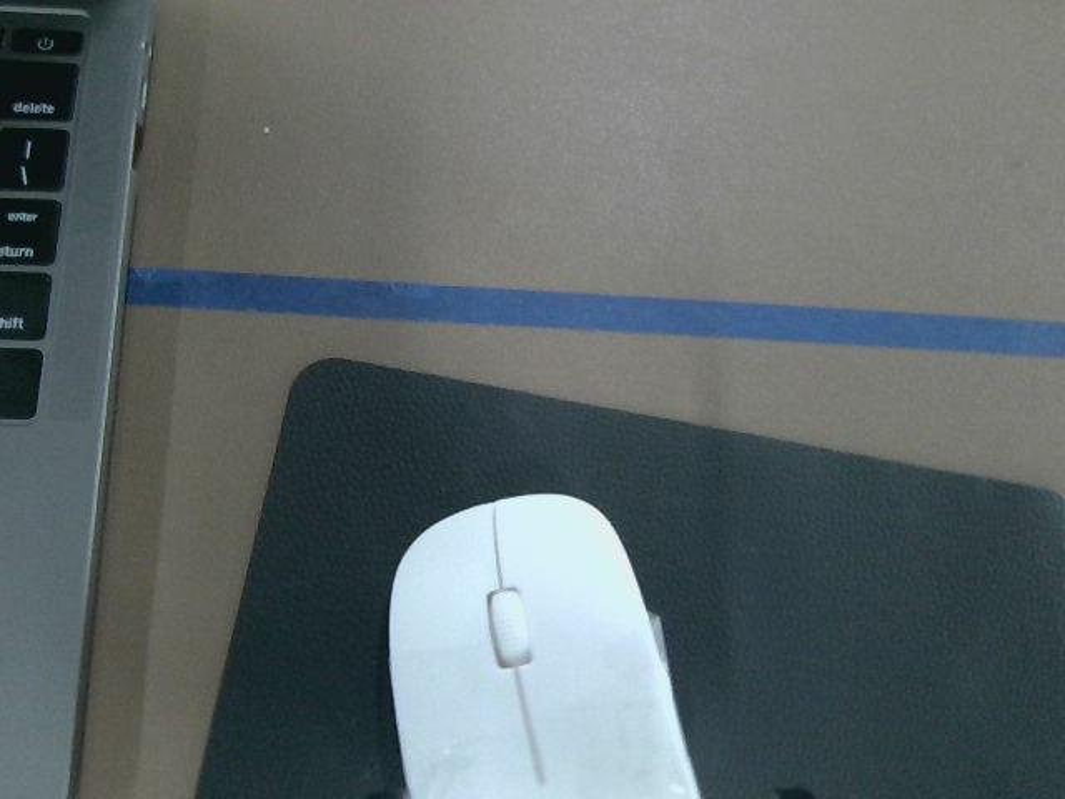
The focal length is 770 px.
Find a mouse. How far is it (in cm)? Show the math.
Location: (530, 669)
Edge pixels: (390, 646), (659, 646)
Size in the image = 659 - 390 = 269 px
Actual size: about 5.2 cm
Distance = focal length * actual size / size in the image = 770 * 5.2 / 269 = 14.9 cm
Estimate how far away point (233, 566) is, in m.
0.18
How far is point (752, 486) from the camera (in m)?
0.20
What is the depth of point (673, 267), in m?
0.21
